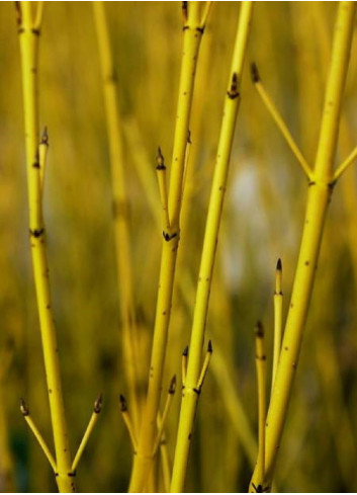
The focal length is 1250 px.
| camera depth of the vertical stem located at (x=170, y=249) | 49 centimeters |
